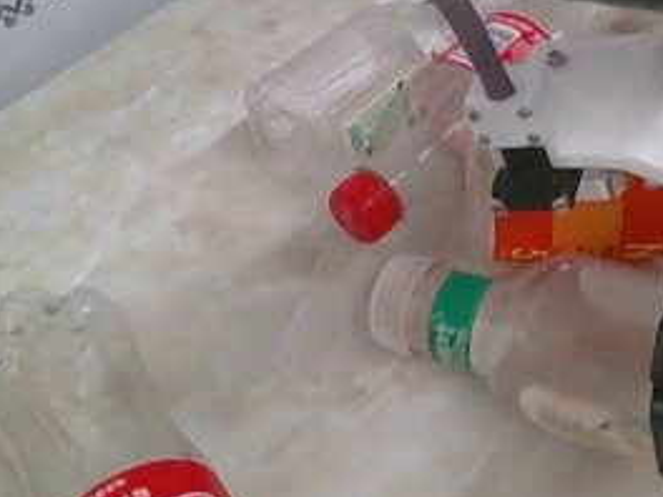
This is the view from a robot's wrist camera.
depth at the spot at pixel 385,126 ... 48 cm
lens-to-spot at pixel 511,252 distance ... 39 cm
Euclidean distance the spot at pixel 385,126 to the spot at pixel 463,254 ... 8 cm
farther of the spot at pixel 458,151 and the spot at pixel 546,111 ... The spot at pixel 458,151
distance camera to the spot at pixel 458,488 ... 37 cm
